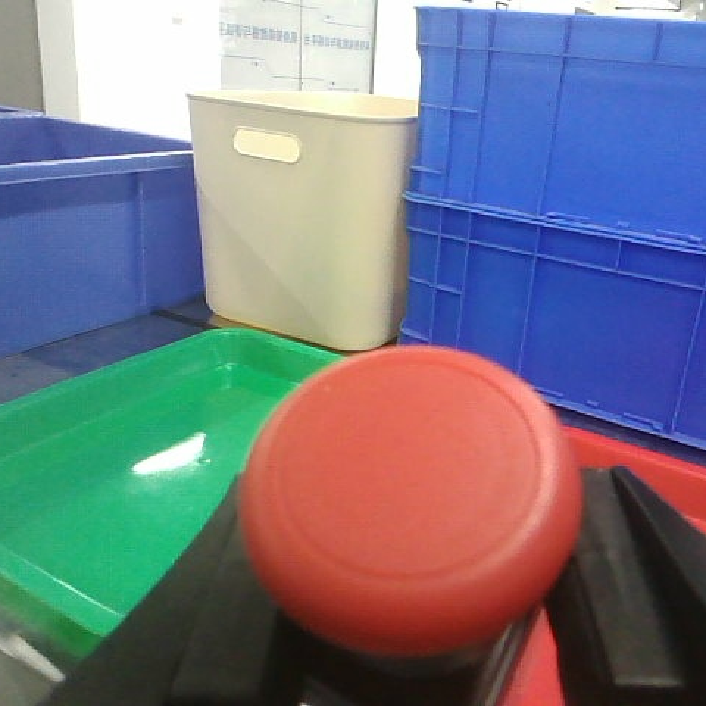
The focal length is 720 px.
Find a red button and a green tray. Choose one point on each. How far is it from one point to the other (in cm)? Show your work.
Red button: at (411, 503), depth ≈ 7.9 cm
Green tray: at (91, 477), depth ≈ 49.4 cm
Offset in the image plane ≈ 24.1 cm
Depth offset = 49.4 - 7.9 = 41.5 cm
Straight-line distance = sqrt(offset in the image plane^2 + depth offset^2) = sqrt(24.1^2 + 41.5^2) = 48.0 cm
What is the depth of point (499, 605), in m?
0.07
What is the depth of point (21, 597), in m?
0.36
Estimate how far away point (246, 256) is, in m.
0.74
